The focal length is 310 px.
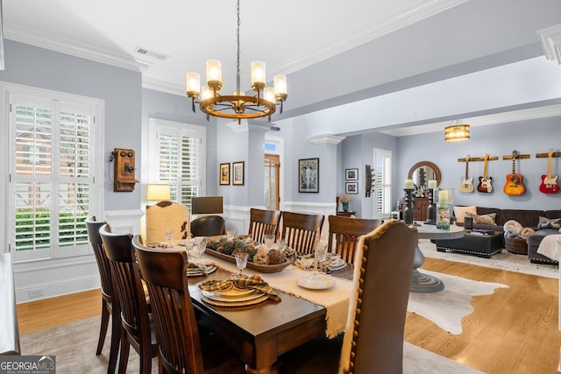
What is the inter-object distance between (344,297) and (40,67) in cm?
389

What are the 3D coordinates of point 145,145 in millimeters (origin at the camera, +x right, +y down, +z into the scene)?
(-2030, -618, 4668)

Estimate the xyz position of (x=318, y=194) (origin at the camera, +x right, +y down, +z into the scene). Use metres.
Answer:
(0.79, 0.15, 6.48)

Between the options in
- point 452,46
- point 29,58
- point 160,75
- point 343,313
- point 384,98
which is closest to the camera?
point 343,313

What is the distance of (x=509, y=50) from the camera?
7.66ft

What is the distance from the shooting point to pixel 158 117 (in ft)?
15.8

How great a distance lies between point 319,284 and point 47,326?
259cm

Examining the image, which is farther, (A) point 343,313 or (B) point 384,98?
(B) point 384,98

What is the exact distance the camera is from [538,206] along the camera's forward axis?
6375 mm

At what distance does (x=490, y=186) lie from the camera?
7.00 metres

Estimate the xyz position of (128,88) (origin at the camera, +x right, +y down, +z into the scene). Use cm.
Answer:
(-192, -125, 393)

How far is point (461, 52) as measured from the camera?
8.37ft

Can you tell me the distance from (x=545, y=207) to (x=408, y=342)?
19.1 ft

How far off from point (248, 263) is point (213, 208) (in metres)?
3.04

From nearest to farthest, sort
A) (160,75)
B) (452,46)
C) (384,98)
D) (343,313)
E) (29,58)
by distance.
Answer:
(343,313) → (452,46) → (29,58) → (160,75) → (384,98)

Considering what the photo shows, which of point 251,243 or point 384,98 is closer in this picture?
point 251,243

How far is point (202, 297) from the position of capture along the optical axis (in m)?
1.40

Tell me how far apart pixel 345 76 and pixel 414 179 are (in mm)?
5889

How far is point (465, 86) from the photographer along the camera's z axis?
13.9 ft

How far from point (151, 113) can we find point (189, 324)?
4.28 m

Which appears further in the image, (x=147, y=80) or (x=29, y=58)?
(x=147, y=80)

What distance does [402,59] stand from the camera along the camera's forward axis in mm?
2914

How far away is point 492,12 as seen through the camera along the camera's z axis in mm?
2396
